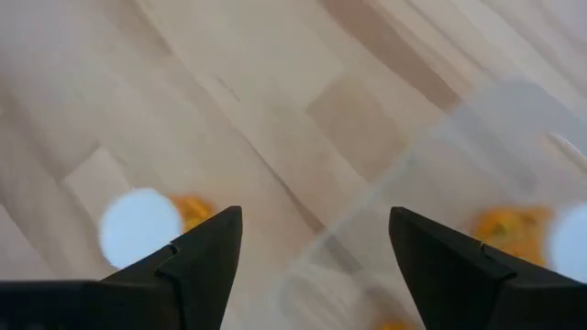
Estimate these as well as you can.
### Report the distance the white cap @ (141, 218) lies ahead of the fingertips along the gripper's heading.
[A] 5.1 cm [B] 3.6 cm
A

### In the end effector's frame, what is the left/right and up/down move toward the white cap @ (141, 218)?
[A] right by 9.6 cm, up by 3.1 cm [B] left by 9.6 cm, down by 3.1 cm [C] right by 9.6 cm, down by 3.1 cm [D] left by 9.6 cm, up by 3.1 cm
B

